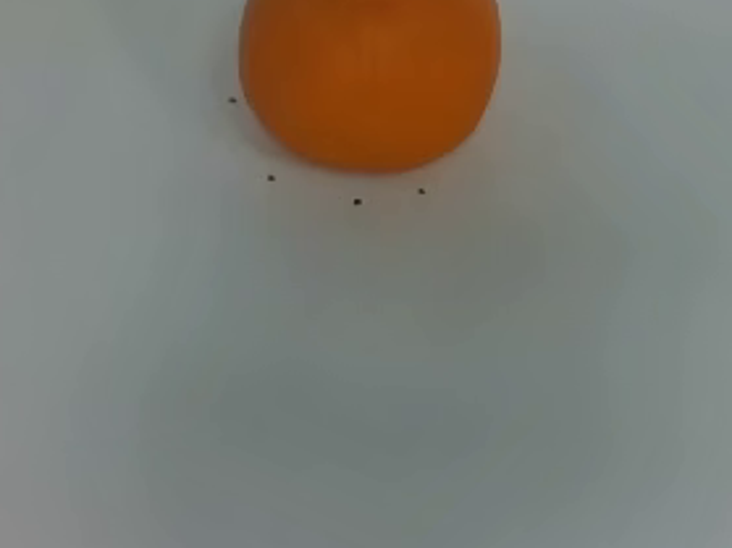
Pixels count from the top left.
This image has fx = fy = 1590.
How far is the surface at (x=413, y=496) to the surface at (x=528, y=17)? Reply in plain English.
The vector from the surface at (x=413, y=496) to the surface at (x=528, y=17) has a length of 20.1 centimeters.

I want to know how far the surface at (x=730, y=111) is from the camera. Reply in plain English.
The estimated depth of the surface at (x=730, y=111) from the camera is 52.4 centimeters.

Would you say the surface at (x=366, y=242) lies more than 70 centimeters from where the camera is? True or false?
false

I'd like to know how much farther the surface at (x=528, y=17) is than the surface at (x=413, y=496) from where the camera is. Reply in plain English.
Behind the surface at (x=413, y=496), at a greater camera distance, sits the surface at (x=528, y=17), by 12.7 centimeters.

